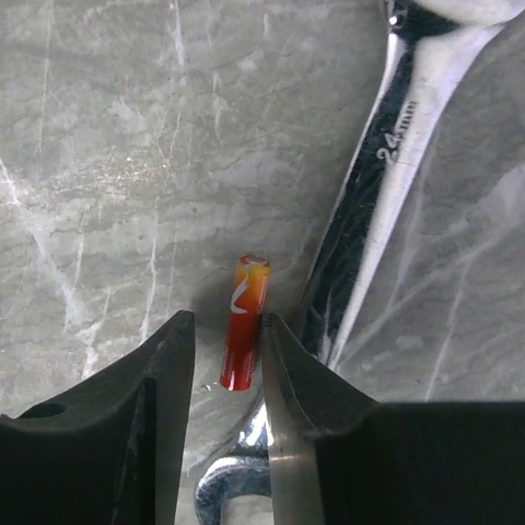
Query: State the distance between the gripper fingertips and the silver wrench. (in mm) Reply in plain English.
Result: Measured from the fingertips, the silver wrench is 101 mm away.
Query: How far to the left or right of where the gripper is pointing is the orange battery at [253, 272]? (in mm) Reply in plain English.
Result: The lateral move that lines the hand up with the orange battery is 9 mm to the right.
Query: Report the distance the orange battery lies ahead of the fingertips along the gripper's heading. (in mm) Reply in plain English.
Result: The approach-axis offset between the TCP and the orange battery is 8 mm.
